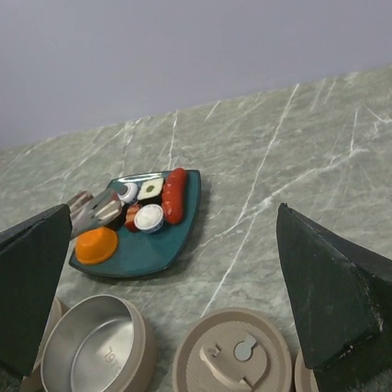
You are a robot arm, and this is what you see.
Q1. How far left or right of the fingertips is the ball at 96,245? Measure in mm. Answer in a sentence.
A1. The lateral offset of the ball at 96,245 from the gripper fingertips is 116 millimeters left.

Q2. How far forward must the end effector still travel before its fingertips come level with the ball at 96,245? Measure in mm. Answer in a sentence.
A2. Counting only the direction the gripper points, the ball at 96,245 is ahead of the jaw tips by 156 millimeters.

